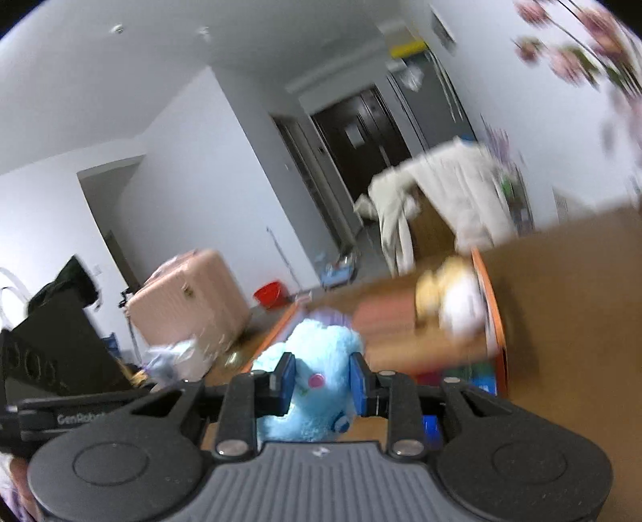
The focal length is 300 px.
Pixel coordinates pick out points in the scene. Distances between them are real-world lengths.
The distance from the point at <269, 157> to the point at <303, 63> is 1.81 m.
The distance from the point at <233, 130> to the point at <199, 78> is 0.78 m.
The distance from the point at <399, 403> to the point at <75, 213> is 3.19 m.
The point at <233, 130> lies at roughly 2.53 m from the camera.
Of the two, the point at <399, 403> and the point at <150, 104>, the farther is the point at <150, 104>.
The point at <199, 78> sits 2.32 m from the camera.
